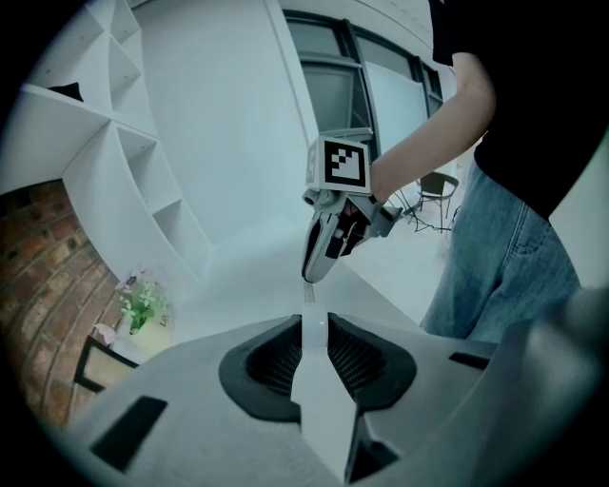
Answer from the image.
Operator: For this image, determine the depth of the tape measure at pixel (311, 335).
A. 9.3 cm B. 5.9 cm C. 14.6 cm D. 23.1 cm
Robot: A
Operator: Has pixel (277, 308) got more than 20 cm of space between it and the camera?
A. Yes B. No
Robot: A
Operator: Does pixel (418, 221) appear closer to the camera than pixel (307, 347) in this picture?
A. No B. Yes
Robot: A
